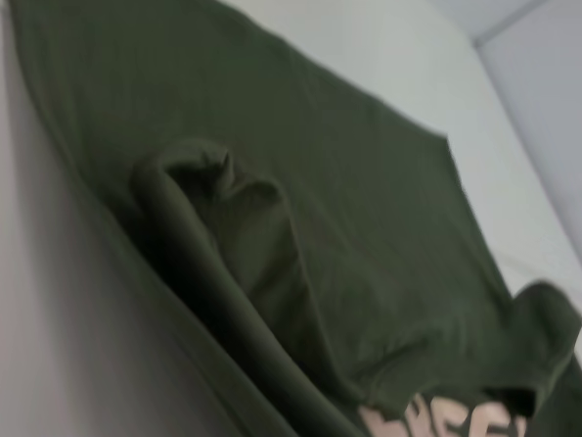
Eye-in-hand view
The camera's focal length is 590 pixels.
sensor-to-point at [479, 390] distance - 44.6 centimeters.
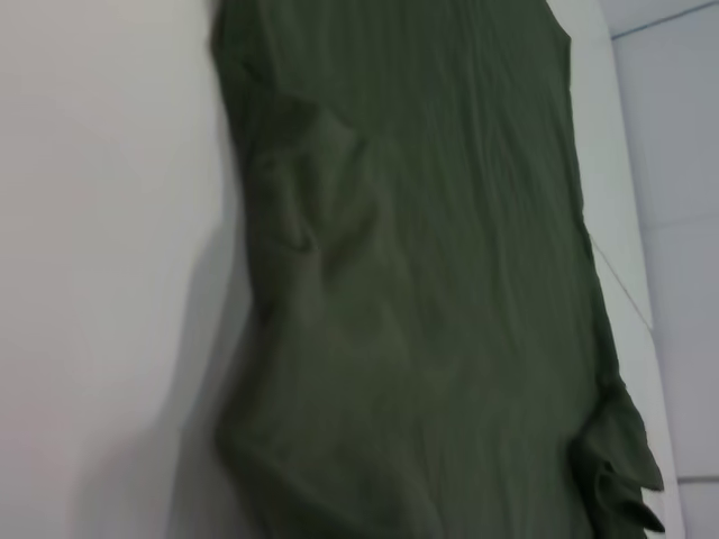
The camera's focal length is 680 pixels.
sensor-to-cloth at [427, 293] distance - 33.1 centimeters.
